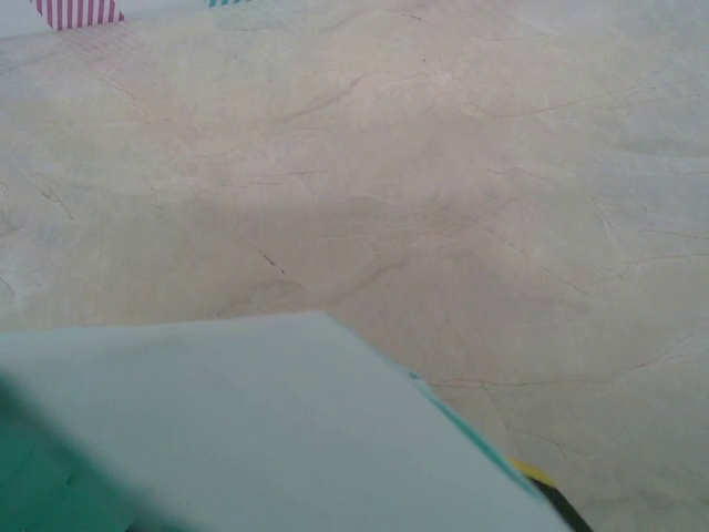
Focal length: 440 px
farther from camera (pixel (609, 207) vs pixel (373, 159)) = pixel (373, 159)
farther from camera (pixel (255, 30) vs pixel (643, 151)) = pixel (255, 30)
pixel (475, 372) / pixel (255, 30) distance (cm) = 31
